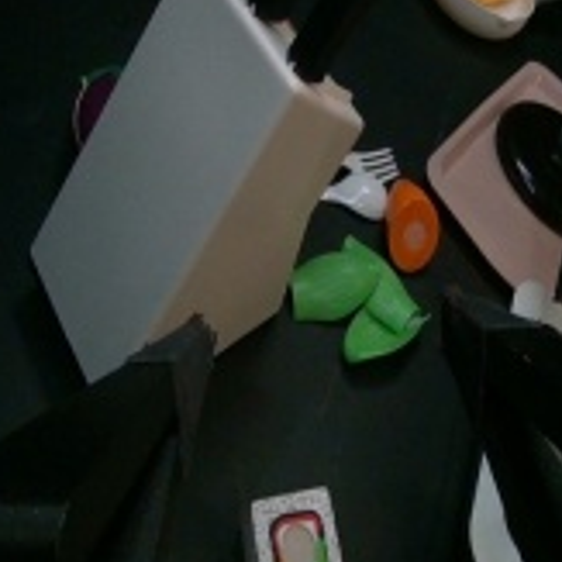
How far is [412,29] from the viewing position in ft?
1.51

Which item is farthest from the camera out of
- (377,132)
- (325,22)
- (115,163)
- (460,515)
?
(377,132)

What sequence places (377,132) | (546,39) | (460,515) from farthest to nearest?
(546,39) → (377,132) → (460,515)

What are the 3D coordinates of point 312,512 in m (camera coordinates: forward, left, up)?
(0.234, -0.013, -0.074)

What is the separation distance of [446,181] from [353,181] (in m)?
0.07

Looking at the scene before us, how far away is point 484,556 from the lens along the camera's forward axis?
236 mm

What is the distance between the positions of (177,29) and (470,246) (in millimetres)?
237

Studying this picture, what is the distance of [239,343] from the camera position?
0.949 feet

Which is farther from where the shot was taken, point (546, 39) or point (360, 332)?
point (546, 39)

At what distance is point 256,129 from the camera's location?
19.1 centimetres

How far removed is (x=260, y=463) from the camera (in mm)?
266

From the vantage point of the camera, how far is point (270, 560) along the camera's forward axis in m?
0.22

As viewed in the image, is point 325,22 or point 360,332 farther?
point 360,332

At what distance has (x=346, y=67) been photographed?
1.355ft

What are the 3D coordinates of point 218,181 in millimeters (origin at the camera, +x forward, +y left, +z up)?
(199, 23, 28)

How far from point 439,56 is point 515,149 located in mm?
97

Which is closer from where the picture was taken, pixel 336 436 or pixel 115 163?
pixel 115 163

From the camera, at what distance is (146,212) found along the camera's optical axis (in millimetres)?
217

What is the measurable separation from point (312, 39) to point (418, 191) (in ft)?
0.57

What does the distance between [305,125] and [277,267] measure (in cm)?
7.3

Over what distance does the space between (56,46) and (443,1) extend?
32.8 centimetres

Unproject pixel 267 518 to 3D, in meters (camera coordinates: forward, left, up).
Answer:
(0.228, 0.005, -0.074)

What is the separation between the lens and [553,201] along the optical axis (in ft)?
1.26
